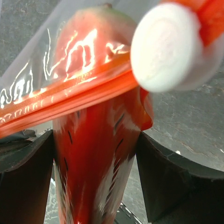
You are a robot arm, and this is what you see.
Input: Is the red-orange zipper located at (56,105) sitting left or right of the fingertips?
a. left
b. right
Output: a
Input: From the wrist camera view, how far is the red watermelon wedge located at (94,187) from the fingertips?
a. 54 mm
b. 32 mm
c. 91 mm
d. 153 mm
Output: a
